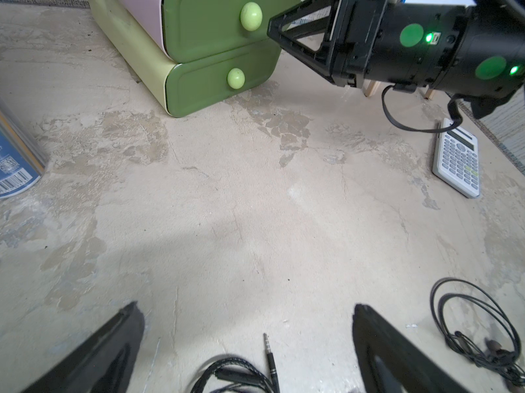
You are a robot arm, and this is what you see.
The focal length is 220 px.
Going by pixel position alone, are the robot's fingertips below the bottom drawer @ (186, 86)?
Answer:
yes
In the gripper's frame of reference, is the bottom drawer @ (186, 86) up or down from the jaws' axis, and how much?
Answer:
up 7.3cm
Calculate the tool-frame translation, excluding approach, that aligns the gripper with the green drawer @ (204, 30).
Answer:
left 4.3cm; up 12.1cm
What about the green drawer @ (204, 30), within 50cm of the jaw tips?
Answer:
yes
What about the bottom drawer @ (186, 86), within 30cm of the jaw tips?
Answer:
yes
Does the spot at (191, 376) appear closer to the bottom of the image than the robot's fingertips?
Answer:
yes
